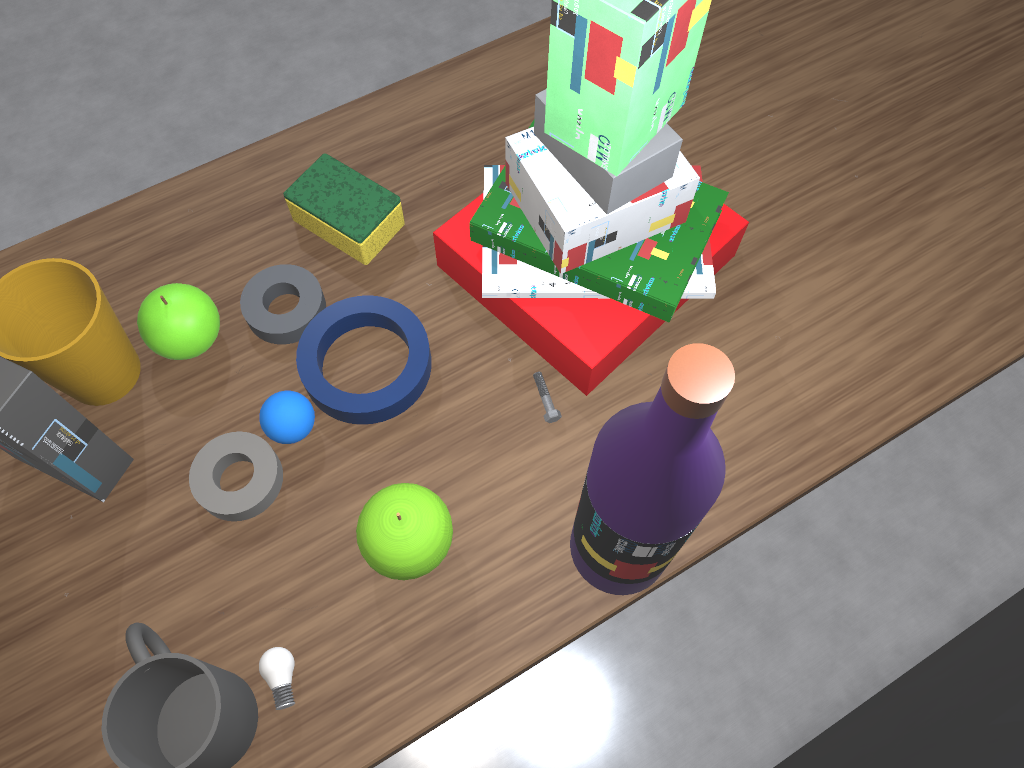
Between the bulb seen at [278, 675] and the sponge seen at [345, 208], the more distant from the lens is the sponge.
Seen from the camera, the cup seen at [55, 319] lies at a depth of 670 mm.
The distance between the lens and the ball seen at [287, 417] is 643 mm.
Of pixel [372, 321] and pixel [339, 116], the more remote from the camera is pixel [339, 116].
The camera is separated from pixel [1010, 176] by 799 mm.
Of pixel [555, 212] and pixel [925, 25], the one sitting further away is pixel [925, 25].
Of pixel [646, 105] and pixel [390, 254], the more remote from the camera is pixel [390, 254].
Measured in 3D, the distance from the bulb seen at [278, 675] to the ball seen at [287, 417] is 189 mm.
